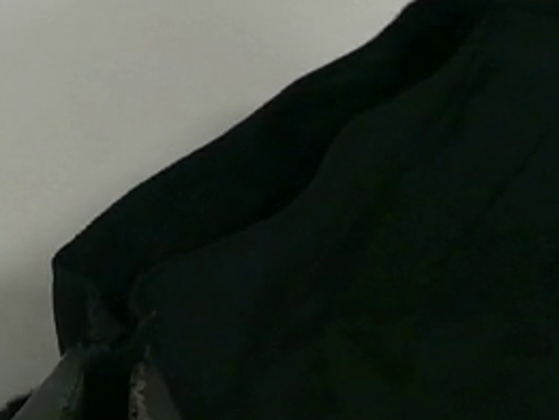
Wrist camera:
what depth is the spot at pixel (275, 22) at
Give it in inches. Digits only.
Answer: 16.0
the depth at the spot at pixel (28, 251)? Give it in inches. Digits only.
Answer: 12.6
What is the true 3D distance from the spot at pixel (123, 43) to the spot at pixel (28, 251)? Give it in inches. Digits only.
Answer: 3.9
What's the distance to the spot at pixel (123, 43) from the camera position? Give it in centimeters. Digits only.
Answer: 35.7
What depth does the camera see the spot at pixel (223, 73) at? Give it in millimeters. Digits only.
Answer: 385
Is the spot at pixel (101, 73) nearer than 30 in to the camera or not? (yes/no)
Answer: Yes
